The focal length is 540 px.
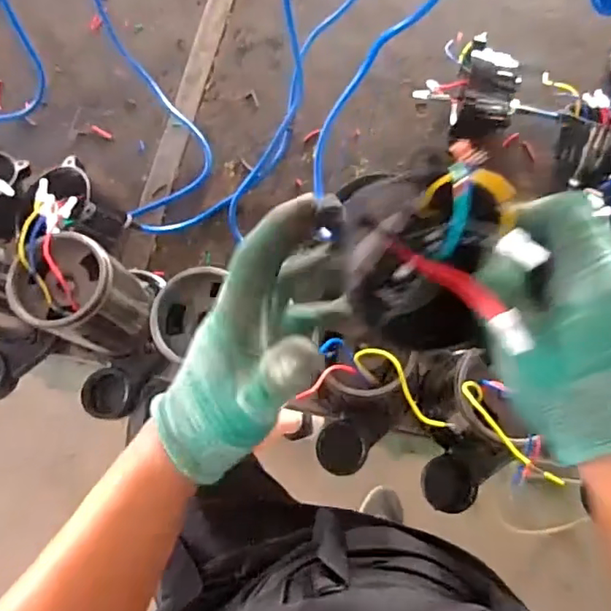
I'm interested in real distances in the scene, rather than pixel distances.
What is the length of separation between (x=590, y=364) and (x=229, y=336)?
18.2 centimetres

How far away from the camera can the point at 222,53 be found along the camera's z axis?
750 mm

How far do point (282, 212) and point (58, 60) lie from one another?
25.77 inches

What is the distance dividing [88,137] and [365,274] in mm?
573

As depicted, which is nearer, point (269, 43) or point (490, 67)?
point (490, 67)

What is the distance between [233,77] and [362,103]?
0.614ft

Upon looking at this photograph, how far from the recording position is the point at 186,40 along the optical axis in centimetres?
77.3

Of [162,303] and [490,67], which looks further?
[490,67]

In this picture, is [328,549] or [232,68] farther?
[232,68]

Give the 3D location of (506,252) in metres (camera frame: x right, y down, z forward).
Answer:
(0.095, -0.026, 0.251)

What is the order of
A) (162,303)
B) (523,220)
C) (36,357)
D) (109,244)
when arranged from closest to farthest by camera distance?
(523,220)
(162,303)
(109,244)
(36,357)

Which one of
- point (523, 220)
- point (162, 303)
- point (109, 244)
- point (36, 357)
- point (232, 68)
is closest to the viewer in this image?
point (523, 220)

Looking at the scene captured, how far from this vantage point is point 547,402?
26.8 cm

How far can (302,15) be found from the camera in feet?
2.511

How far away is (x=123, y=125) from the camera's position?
761mm

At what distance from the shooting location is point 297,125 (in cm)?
70.1

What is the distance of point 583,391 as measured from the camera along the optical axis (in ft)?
0.842

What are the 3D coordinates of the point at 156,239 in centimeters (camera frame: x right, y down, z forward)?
(-18.9, -8.9, 70.3)

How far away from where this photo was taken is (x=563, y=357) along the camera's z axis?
0.841 ft

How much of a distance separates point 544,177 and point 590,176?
0.071m

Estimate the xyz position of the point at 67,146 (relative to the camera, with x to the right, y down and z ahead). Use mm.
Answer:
(-316, -217, 729)

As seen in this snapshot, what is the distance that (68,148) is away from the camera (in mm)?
729

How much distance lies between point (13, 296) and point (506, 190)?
43.4 cm
